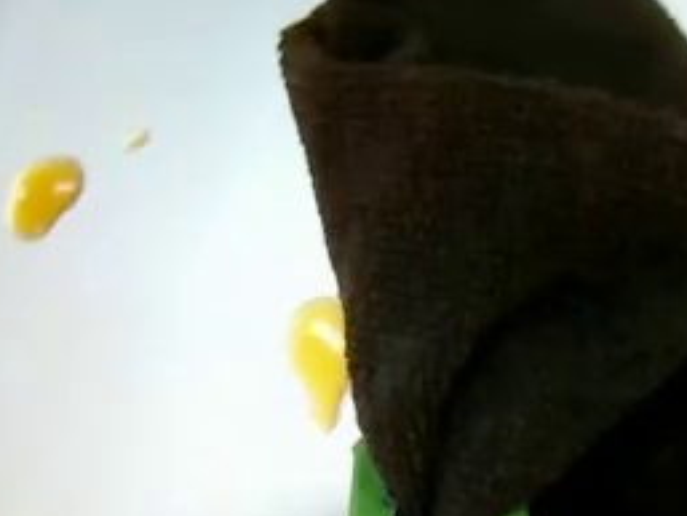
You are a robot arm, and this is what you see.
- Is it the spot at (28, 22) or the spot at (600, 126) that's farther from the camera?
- It's the spot at (28, 22).
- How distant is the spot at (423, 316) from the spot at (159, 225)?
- 3 inches
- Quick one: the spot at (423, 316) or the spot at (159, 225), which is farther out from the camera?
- The spot at (159, 225) is farther.
